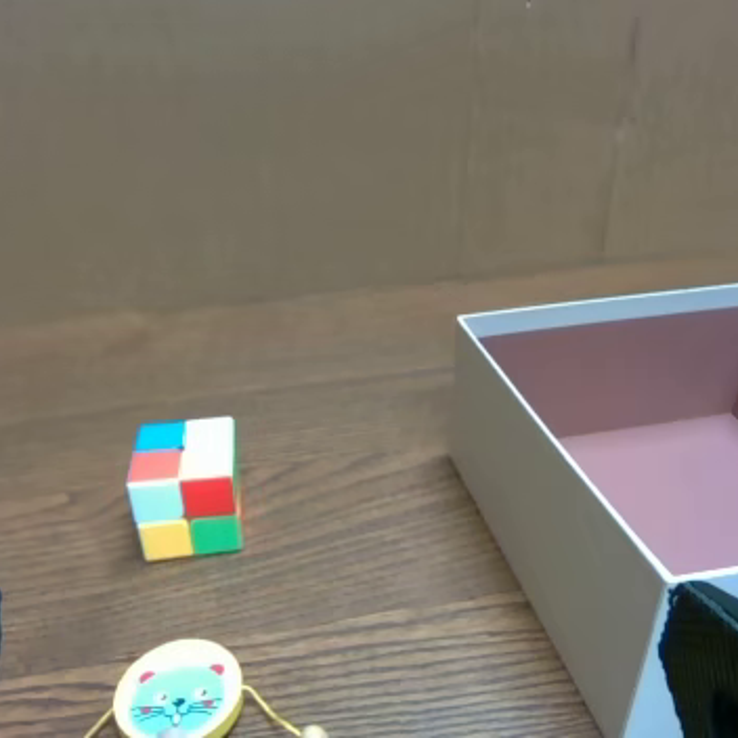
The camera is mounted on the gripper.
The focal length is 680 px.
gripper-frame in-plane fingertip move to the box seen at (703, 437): Right by 224 millimetres, then down by 149 millimetres.
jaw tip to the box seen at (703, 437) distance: 388 millimetres.
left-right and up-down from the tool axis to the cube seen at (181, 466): Left by 73 millimetres, then down by 114 millimetres.
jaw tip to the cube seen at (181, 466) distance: 239 millimetres.
